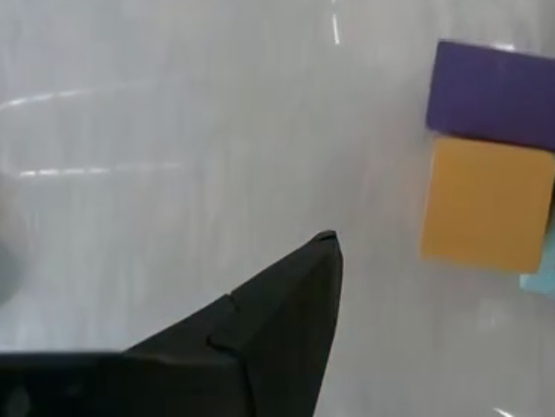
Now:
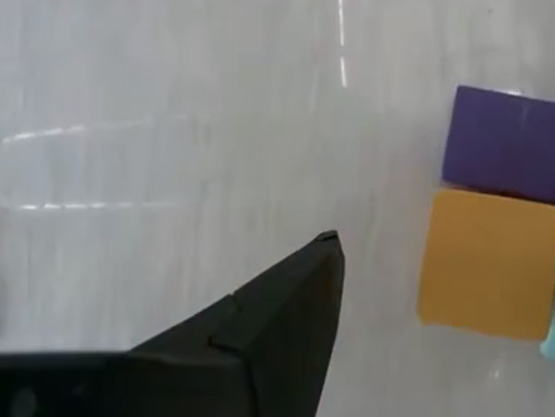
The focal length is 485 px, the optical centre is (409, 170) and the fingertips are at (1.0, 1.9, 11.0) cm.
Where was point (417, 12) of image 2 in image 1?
out of view
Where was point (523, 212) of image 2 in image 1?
[514, 159]
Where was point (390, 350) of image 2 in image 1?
[393, 286]
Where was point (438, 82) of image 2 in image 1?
[424, 36]
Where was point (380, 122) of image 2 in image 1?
[371, 76]
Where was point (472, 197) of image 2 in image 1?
[467, 145]
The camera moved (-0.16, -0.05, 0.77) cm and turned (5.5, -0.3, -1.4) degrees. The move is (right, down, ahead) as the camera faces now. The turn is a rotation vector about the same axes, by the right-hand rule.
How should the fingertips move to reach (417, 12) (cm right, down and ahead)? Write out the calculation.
Same point in image 1: out of view, so can't triangulate
Depth ≈ 14.2 cm
Right of the camera = (x − centre x) × depth / focal length = (417 − 409) × 14.2 / 485 = 0.2 cm
Down from the camera = (y − centre y) × depth / focal length = (12 − 170) × 14.2 / 485 = -4.6 cm
From the fingertips = (right, down, depth) − fingertips = (0.2, -4.6, 14.2) − (1.0, 1.9, 11.0) = (-0.8, -6.5, 3.2) cm
Is that point where the fingertips would close? no
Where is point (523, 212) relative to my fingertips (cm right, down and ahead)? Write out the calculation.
Same point in image 1: (514, 159)
Lens distortion: small
Without the rotation = (514, 159) rotated by (-5.5, 0.3, 1.4) degrees = (517, 208)
Shift in x = 517 − 523 = -6 px, too small to triangulate
Depth ≈ 10.8 cm
Right of the camera = (x − centre x) × depth / focal length = (523 − 409) × 10.8 / 485 = 2.5 cm
Down from the camera = (y − centre y) × depth / focal length = (212 − 170) × 10.8 / 485 = 0.9 cm
From the fingertips = (right, down, depth) − fingertips = (2.5, 0.9, 10.8) − (1.0, 1.9, 11.0) = (1.5, -1.0, -0.2) cm
Is that point where the fingertips would close? yes
